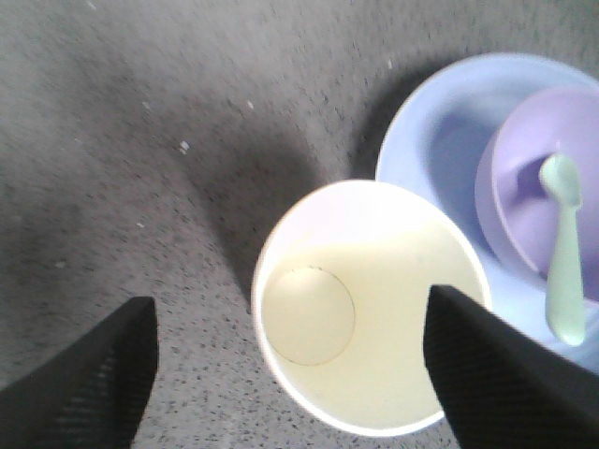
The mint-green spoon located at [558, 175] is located 0.273 m from the end effector's fingertips.
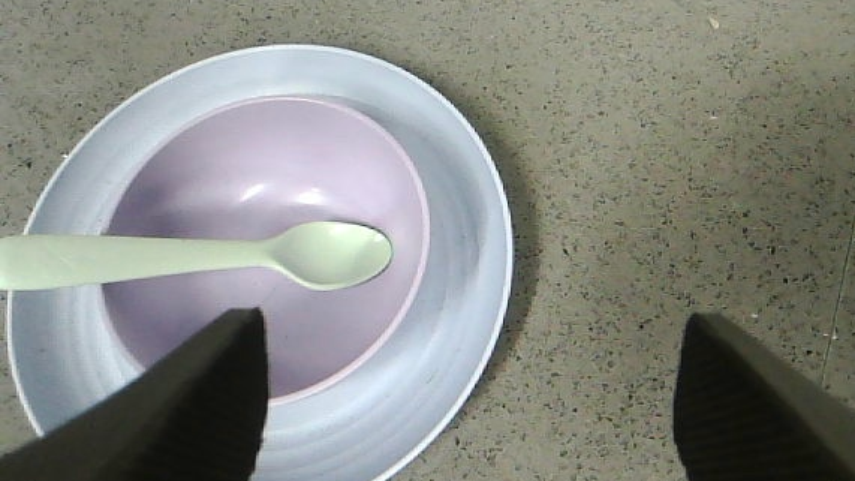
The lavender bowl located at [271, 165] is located 0.259 m from the end effector's fingertips.
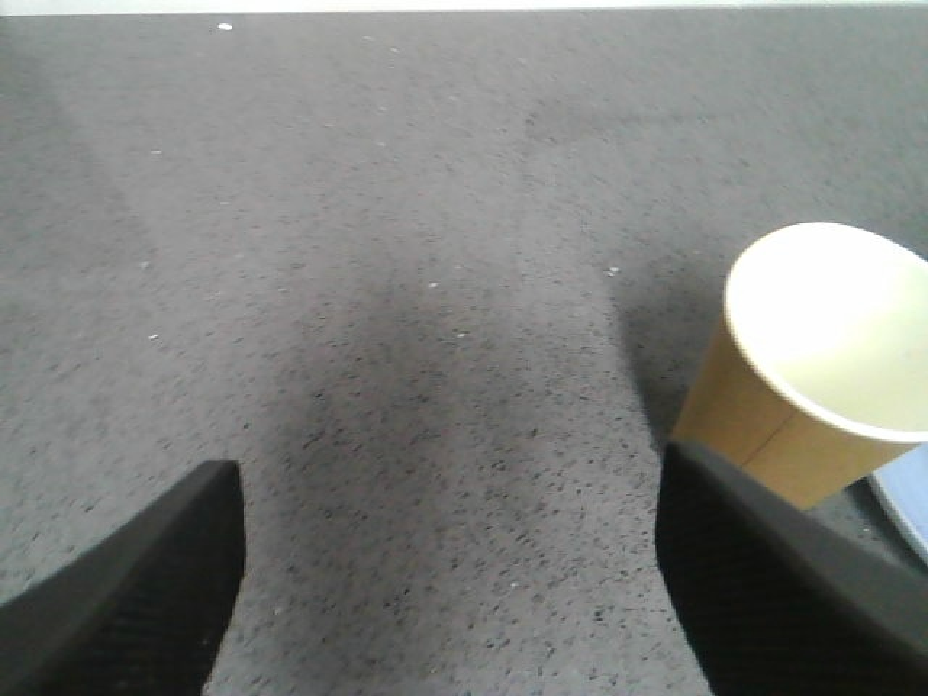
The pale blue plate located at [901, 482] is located 0.298 m from the end effector's fingertips.
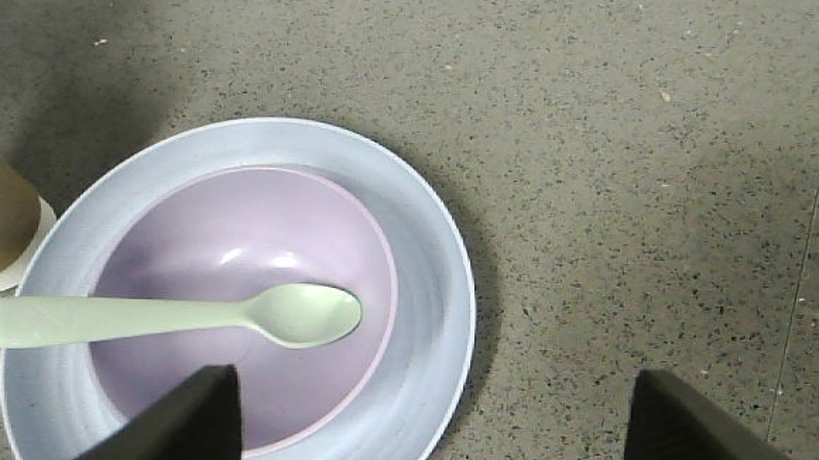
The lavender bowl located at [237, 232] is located 0.260 m from the end effector's fingertips.
